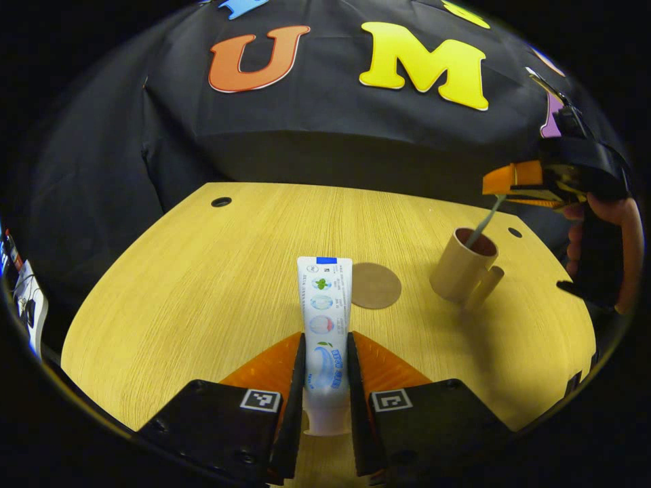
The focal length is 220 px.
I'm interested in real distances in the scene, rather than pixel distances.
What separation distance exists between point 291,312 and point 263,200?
1.066 feet

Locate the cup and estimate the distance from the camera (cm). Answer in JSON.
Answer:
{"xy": [466, 266], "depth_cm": 23.3}

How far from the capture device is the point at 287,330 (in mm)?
233

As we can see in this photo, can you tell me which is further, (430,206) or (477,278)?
(430,206)

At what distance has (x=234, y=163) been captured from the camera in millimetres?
526

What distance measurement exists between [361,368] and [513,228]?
66.8 centimetres

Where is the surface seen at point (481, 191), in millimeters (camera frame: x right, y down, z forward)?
(463, -183, 507)

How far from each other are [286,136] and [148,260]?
44.0 cm

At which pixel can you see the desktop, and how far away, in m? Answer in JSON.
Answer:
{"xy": [203, 285], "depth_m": 0.273}

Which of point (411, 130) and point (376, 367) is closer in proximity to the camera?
point (376, 367)

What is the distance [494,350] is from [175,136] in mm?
915

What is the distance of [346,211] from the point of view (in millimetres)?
458

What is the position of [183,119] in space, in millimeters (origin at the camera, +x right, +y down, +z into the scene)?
(-414, -414, 427)

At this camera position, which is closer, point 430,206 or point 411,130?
point 411,130

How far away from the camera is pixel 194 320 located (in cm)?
22.4

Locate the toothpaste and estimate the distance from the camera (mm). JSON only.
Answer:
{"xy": [324, 318], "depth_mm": 133}

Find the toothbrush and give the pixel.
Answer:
[486, 220]

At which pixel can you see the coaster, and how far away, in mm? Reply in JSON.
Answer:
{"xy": [376, 285], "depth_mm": 292}

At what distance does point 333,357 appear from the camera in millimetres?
119

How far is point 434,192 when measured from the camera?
1.780ft

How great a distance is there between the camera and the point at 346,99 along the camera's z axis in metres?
0.411

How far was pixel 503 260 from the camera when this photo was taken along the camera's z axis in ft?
1.120
